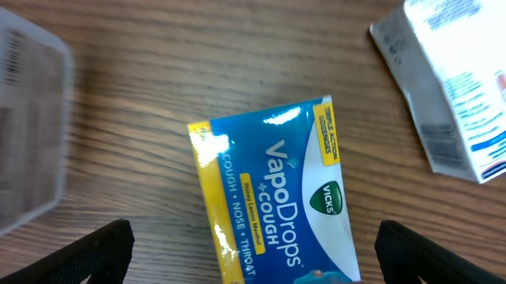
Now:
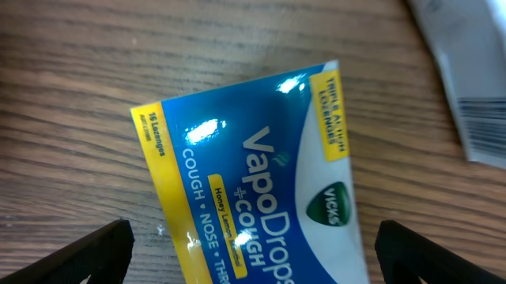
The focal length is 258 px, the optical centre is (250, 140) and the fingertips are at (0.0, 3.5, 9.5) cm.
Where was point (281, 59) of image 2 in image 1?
[291, 93]
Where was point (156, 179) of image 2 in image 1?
[202, 175]
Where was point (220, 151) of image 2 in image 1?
[249, 156]
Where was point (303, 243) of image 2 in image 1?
[307, 227]
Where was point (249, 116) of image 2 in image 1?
[270, 132]
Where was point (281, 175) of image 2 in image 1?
[292, 175]
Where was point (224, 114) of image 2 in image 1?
[253, 131]
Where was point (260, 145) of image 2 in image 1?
[277, 153]
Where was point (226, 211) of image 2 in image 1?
[251, 200]
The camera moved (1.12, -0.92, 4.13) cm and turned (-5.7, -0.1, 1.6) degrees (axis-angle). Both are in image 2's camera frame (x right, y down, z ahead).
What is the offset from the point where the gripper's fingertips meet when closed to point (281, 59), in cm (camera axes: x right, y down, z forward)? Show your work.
In image 1: (291, 93)
Lens distortion: small
With the camera's turn undone = (291, 93) rotated by (5.7, 0.1, -1.6) degrees = (291, 65)
Parallax in x = 291 - 281 = 10 px
Pixels from centre = 291 - 250 = 41 px
Depth = (focal length × move right - pixels from centre × move ahead) / parallax = (258 × 1.12 - 41 × 4.13) / 10 = (288.96 - 169.33) / 10 = 119.63 / 10 = 12.0 cm
Right of the camera = (x - centre x) × depth / focal length = (281 - 250) × 12.0 / 258 = 1.4 cm
Down from the camera = (y - centre y) × depth / focal length = (59 - 140) × 12.0 / 258 = -3.8 cm
From the fingertips = (right, down, depth) - fingertips = (1.4, -3.8, 12.0) - (0.0, 3.5, 9.5) = (1.4, -7.3, 2.5) cm
If I closed now, would that point be between the fingertips? no
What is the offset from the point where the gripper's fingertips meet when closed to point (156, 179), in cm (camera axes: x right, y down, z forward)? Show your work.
In image 1: (202, 175)
Lens distortion: small
With the camera's turn undone = (202, 175) rotated by (5.7, 0.1, -1.6) degrees = (204, 150)
Parallax in x = 204 - 156 = 48 px
Pixels from centre = 204 - 250 = -46 px
Depth = (focal length × move right - pixels from centre × move ahead) / parallax = (258 × 1.12 - (-46) × 4.13) / 48 = (288.96 - (-189.98)) / 48 = 478.94 / 48 = 10.0 cm
Right of the camera = (x - centre x) × depth / focal length = (156 - 250) × 10.0 / 258 = -3.6 cm
Down from the camera = (y - centre y) × depth / focal length = (179 - 140) × 10.0 / 258 = 1.5 cm
From the fingertips = (right, down, depth) - fingertips = (-3.6, 1.5, 10.0) - (0.0, 3.5, 9.5) = (-3.6, -2.0, 0.5) cm
If I closed now, would that point be between the fingertips? maybe
